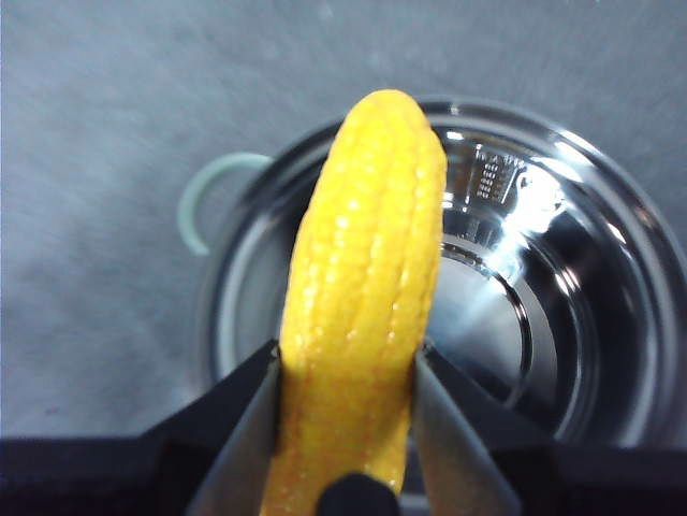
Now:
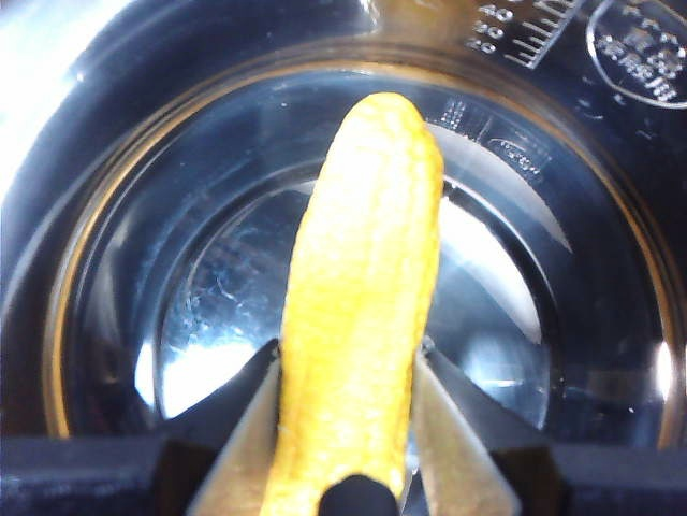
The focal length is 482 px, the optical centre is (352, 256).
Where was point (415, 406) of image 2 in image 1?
moved
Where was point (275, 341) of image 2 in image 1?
on the gripper
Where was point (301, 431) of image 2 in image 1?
moved
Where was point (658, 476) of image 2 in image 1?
on the gripper
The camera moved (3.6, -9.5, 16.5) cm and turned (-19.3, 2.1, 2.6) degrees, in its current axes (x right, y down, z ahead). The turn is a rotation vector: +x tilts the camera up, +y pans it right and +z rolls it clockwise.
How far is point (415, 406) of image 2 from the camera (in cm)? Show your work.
Match in image 1: it moved, so can't triangulate
Depth by eye ≈ 12.3 cm
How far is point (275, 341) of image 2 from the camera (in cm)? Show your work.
Match in image 1: it moves with the camera, so can't triangulate
Depth by eye ≈ 12.7 cm
